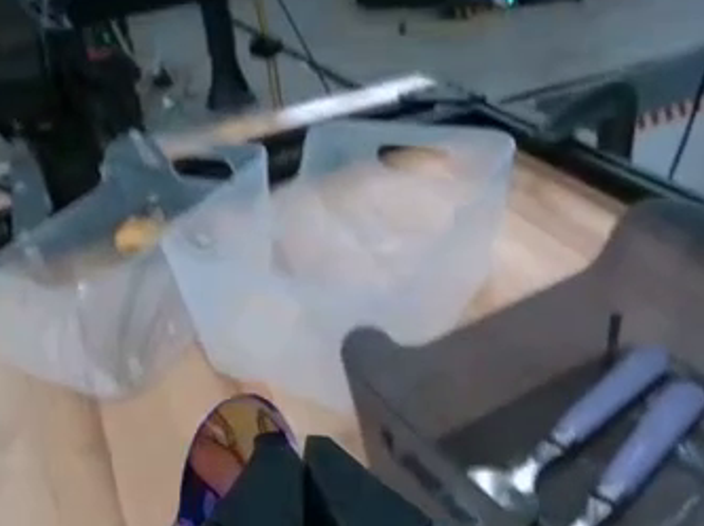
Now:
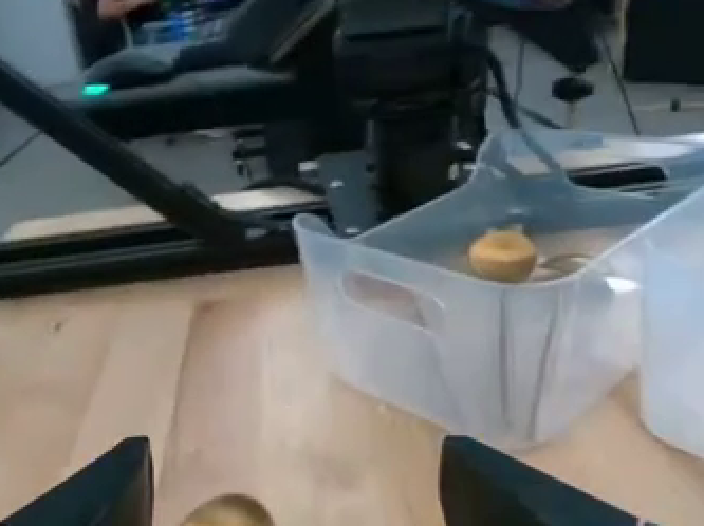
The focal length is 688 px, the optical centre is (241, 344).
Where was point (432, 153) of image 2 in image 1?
[75, 159]
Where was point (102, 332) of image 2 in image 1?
out of view
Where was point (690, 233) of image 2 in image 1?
[221, 221]
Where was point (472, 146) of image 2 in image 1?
[113, 149]
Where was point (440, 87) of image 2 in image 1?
[70, 108]
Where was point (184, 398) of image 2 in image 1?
out of view
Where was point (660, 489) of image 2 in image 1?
[208, 404]
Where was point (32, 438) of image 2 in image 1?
out of view
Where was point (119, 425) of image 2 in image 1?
out of view
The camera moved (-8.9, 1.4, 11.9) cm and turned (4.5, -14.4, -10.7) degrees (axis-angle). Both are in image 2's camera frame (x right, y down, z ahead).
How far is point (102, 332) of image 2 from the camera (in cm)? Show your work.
Match in image 1: out of view, so can't triangulate
Depth ~ 43.5 cm
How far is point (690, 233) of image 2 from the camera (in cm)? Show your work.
Match in image 1: (221, 221)
Lens distortion: small
Corrected for the turn = (221, 221) rotated by (-4.5, 14.4, 10.7) degrees = (414, 288)
Shift in x = 414 - 690 = -276 px
Pixels from centre = 414 - 241 = 173 px
Depth = (focal length * move right - pixels from centre * move ahead) / shift = (688 * (-8.9) - 173 * 11.9) / (-276) = (-6123.2 - 2058.7) / (-276) = -8181.9 / (-276) = 29.6 cm
